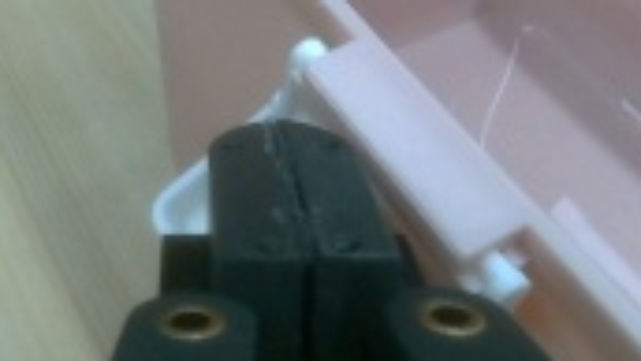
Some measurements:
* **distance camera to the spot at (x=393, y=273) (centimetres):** 8
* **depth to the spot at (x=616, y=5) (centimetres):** 27
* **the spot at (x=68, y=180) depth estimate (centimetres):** 24
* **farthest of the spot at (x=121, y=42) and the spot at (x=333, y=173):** spot at (x=121, y=42)
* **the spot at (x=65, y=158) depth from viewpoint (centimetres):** 24
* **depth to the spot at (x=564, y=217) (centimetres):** 25
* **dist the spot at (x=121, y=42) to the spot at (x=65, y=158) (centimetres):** 5
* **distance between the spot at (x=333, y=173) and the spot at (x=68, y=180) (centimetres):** 17
